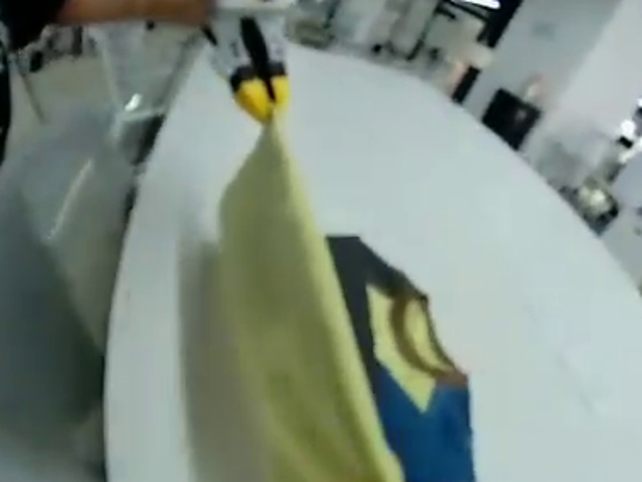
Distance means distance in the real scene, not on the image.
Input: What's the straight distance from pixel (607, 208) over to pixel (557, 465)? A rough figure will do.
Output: About 3.27m
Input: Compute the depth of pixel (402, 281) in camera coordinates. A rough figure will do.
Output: About 0.44m
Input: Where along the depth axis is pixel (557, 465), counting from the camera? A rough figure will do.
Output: About 0.27m
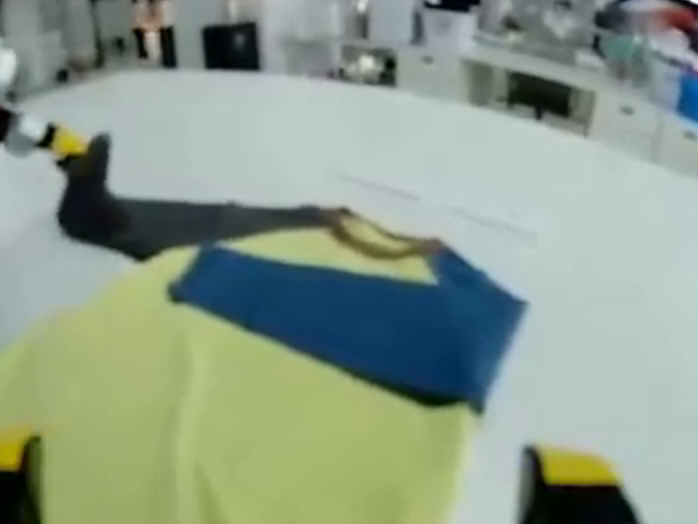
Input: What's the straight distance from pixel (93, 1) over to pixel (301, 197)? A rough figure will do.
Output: About 6.31m
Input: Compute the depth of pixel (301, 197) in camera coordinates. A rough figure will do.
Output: About 0.54m
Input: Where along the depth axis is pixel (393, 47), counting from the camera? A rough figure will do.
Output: About 2.23m
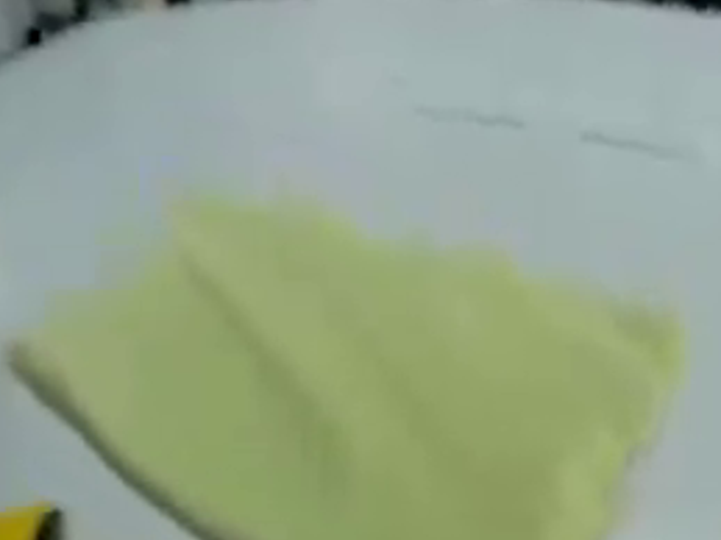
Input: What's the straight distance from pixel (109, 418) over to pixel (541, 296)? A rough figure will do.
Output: About 0.25m
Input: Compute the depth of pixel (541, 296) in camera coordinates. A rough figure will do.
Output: About 0.32m
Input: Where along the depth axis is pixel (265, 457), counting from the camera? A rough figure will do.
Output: About 0.26m
